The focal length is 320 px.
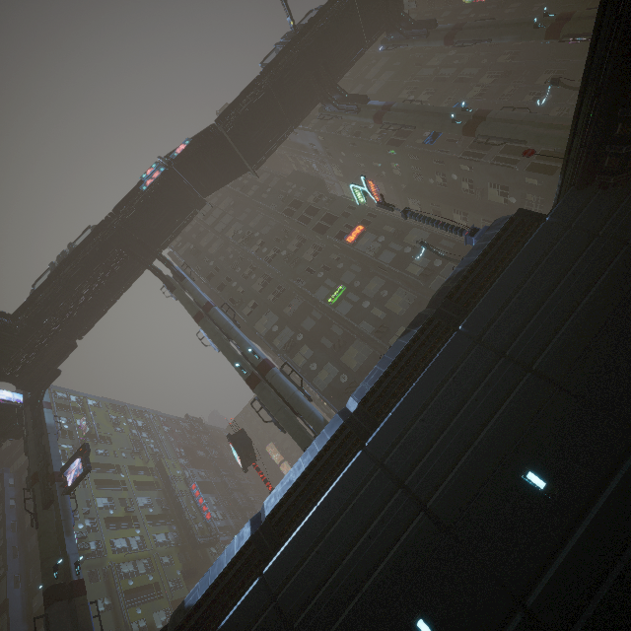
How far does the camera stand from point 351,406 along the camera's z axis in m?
14.1

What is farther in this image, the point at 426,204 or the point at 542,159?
the point at 426,204

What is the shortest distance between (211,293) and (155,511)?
32569 mm

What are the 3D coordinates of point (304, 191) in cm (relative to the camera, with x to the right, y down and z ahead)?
(-145, -1580, 4028)

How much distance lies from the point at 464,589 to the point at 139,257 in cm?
3343

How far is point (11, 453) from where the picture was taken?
42969 millimetres

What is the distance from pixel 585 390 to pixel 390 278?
61.7ft

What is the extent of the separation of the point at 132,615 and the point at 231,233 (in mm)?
42789

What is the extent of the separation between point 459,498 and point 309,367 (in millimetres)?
17128

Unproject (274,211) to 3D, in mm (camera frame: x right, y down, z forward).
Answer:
(-4997, -12703, 38531)

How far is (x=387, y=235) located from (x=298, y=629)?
88.3 ft

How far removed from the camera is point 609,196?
1247 cm

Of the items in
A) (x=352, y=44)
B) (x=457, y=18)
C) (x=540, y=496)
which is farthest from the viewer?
(x=457, y=18)

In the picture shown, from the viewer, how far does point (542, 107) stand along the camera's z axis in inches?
1177

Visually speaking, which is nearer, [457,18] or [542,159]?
[542,159]

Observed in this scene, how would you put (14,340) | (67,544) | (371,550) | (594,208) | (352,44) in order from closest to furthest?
(371,550) → (594,208) → (67,544) → (14,340) → (352,44)

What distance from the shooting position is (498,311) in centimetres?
1236

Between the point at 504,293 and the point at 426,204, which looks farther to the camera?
the point at 426,204

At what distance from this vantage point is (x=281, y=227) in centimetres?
3897

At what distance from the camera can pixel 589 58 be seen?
9000mm

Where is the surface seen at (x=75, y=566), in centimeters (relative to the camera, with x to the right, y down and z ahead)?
(-1600, 1673, 2103)

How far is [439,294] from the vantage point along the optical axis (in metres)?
14.6

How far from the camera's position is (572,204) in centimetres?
1297
